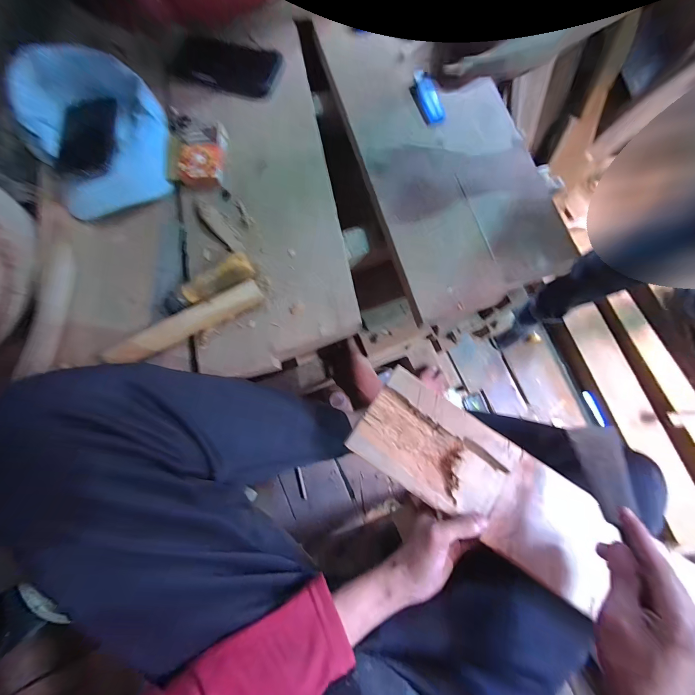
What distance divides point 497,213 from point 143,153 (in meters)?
0.495

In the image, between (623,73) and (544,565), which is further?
(623,73)

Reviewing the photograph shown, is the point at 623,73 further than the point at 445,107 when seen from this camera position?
Yes

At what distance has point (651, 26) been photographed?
2.285ft

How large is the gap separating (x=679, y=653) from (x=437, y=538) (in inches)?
7.35

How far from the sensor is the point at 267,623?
0.995ft

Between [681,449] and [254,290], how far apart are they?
49.87 inches

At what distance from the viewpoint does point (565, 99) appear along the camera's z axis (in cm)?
79.0

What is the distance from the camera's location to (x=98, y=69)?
0.411 meters

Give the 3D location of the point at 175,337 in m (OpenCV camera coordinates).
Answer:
(-0.218, -0.013, 0.379)

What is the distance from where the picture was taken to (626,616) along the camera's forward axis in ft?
0.844

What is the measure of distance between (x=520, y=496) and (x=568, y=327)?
2.739 feet

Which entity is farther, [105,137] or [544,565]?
[105,137]

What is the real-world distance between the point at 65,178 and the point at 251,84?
0.967 feet

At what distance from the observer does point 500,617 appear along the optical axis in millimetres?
358

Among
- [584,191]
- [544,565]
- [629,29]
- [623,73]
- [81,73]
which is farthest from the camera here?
[584,191]

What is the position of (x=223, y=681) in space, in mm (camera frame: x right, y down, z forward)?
(-115, 311, 278)

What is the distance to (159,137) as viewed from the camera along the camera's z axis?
0.426 m

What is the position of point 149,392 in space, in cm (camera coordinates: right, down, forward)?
(-17.4, 4.0, 26.1)

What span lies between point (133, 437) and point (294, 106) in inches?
19.26

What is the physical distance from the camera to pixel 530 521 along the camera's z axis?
1.157ft

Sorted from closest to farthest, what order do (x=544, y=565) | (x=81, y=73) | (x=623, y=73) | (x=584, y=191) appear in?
1. (x=544, y=565)
2. (x=81, y=73)
3. (x=623, y=73)
4. (x=584, y=191)

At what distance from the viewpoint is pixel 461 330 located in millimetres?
540
